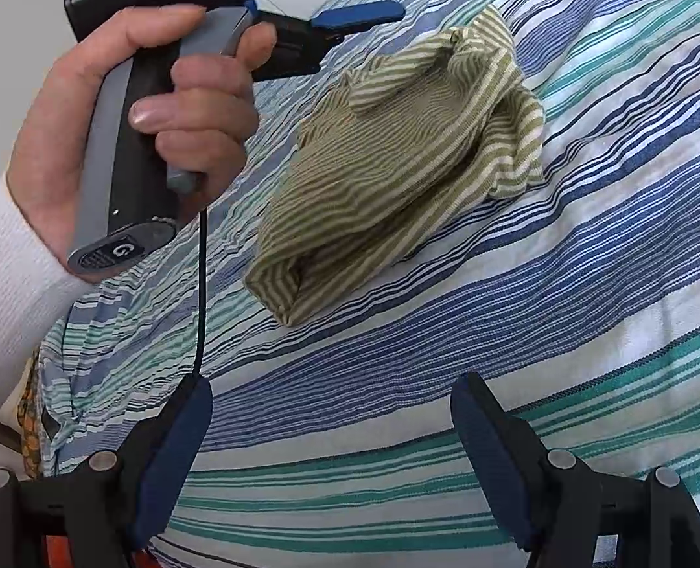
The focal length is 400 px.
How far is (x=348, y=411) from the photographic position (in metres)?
0.178

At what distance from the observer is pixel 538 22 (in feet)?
0.746

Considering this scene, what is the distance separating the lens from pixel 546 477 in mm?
68

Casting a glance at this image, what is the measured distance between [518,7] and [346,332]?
30.1 centimetres

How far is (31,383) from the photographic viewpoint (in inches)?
34.17

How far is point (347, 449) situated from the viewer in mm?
165

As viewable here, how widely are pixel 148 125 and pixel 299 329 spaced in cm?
15.8

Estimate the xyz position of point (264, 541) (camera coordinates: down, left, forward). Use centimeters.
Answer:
(12.9, 4.1, 16.6)

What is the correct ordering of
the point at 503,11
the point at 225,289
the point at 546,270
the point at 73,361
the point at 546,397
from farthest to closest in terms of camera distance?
1. the point at 73,361
2. the point at 225,289
3. the point at 503,11
4. the point at 546,270
5. the point at 546,397

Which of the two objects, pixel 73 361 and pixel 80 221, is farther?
pixel 73 361

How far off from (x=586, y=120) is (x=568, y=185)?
0.140ft

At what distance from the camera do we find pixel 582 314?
12.1 centimetres

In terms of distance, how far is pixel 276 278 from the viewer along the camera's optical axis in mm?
264

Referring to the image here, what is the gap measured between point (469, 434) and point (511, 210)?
0.113 m

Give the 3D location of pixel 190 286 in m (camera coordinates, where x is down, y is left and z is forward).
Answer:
(0.005, 0.230, 0.545)

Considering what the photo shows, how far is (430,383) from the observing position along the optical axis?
0.510 feet

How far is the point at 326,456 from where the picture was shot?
17.1 cm

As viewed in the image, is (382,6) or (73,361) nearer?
(382,6)

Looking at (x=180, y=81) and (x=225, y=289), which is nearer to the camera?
(x=180, y=81)

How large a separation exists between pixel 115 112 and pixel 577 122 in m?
0.201

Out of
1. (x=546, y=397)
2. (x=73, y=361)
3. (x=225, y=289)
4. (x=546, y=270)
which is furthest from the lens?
(x=73, y=361)

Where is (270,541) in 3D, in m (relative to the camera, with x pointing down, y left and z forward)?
(0.126, 0.037, 0.163)

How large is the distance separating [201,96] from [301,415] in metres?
0.158
